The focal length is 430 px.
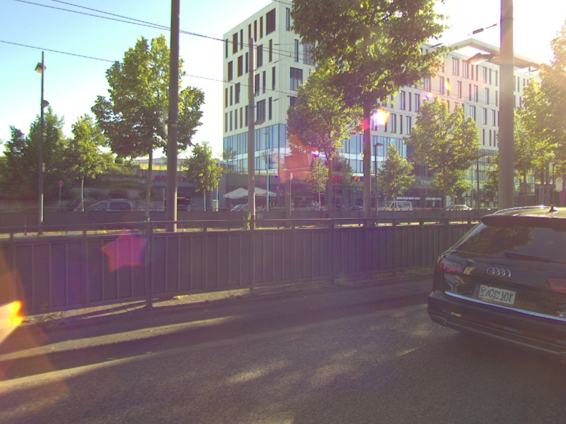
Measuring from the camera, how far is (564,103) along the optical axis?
13.5 metres

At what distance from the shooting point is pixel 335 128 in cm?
2235

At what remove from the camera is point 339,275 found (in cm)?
662

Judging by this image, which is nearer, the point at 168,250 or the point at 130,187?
the point at 168,250

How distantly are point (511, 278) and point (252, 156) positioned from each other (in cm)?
1712

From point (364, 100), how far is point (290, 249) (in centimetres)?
300

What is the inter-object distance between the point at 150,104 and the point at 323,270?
11113 mm

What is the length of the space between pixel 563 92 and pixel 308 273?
36.2ft

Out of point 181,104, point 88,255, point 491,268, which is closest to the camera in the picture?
point 491,268

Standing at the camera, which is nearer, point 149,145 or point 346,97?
point 346,97

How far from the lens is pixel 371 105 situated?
7.57 meters

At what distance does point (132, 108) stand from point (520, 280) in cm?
1418

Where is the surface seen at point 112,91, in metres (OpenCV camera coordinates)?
(-6.26, -4.28, 15.15)

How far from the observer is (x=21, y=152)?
3387 centimetres

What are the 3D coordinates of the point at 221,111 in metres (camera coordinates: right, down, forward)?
(-9.11, -14.23, 62.25)

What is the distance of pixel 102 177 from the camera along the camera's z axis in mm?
47843

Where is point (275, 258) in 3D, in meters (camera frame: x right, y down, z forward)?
(-0.12, 0.61, 6.04)

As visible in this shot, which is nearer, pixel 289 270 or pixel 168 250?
pixel 168 250

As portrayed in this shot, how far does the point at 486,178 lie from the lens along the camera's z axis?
192 ft

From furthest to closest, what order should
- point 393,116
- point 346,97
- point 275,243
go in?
point 393,116 → point 346,97 → point 275,243

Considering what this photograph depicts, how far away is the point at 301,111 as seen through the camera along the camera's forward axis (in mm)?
20792

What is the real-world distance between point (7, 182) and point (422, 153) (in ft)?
109

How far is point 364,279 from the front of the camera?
702cm
